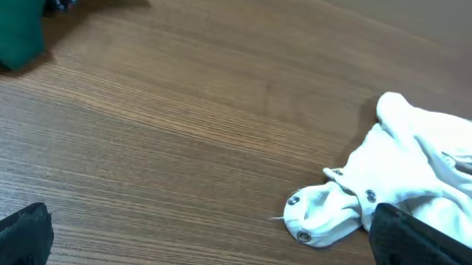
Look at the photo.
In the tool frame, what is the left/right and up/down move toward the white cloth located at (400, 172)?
157 mm to the right / 102 mm down.
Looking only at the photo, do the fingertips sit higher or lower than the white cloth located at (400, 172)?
Lower.
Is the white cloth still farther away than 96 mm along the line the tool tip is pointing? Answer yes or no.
Yes.
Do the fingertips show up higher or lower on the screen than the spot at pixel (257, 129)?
Lower.
